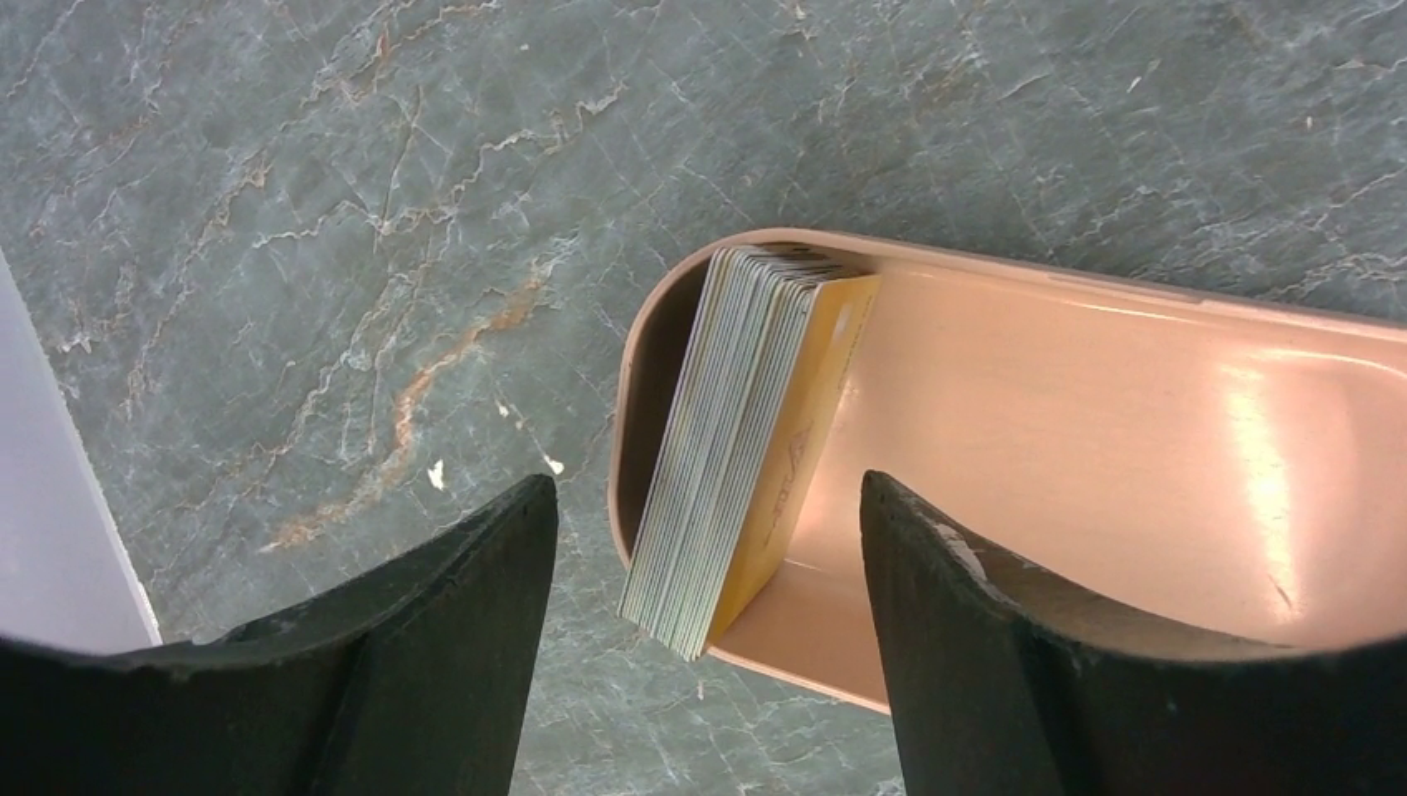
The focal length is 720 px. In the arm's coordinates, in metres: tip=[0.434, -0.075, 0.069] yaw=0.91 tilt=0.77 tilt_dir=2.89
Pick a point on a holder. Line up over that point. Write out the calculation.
Holder: at (1080, 415)
Spot straight below the gripper: (705, 489)
Error right in the image ~ 0.075 m
Error up in the image ~ 0.011 m
Image right, in the arm's axes = (cos(yaw), sin(yaw)) = (cos(0.91), sin(0.91)) = (0.614, 0.790)
Image up, in the arm's axes = (-sin(yaw), cos(yaw)) = (-0.790, 0.614)
Move = error right * image right + error up * image up = 0.075 * (0.614, 0.790) + 0.011 * (-0.790, 0.614) = (0.037, 0.066) m
Goal = tip + move = (0.434, -0.075) + (0.037, 0.066) = (0.471, -0.009) m
Distance to move = sqrt(0.037**2 + 0.066**2) = 0.076 m
Lined up already (within 0.02 m)? 0.076 >= 0.02, so no
